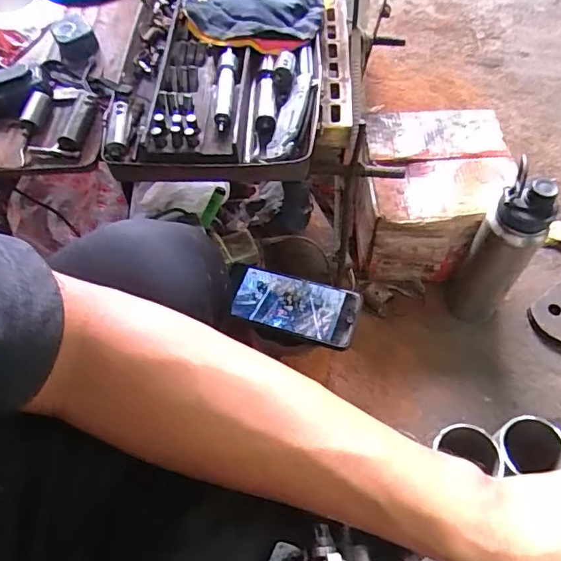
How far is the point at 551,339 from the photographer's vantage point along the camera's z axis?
773mm

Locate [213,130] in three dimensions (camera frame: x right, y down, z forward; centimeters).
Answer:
(-6.6, -14.7, 50.1)

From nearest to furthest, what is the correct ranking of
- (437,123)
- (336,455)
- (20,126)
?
(336,455) → (20,126) → (437,123)

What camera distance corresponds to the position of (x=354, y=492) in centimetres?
25.6

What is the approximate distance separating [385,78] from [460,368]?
67.8 cm

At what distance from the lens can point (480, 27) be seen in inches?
47.42

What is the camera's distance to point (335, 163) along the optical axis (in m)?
0.58

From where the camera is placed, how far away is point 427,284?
837 mm

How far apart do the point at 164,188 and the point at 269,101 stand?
0.986 ft

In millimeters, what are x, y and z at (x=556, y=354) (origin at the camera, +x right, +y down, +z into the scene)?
(421, 113, 765)

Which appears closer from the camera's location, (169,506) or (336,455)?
(336,455)

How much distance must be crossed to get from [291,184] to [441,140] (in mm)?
374

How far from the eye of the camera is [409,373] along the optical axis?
31.48 inches

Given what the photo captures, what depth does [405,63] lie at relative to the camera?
115.2cm

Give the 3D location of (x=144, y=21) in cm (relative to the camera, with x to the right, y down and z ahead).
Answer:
(-17.3, -32.9, 65.5)

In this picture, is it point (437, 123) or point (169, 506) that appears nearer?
point (169, 506)

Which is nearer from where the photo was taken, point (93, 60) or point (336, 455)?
point (336, 455)

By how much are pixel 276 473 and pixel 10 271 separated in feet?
0.54

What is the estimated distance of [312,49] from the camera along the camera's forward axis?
1.935 ft

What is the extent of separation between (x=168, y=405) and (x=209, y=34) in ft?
1.55

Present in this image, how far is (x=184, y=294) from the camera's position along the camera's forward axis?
0.34 m

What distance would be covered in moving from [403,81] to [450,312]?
0.58m

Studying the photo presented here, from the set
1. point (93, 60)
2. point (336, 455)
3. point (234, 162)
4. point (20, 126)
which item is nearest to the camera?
point (336, 455)
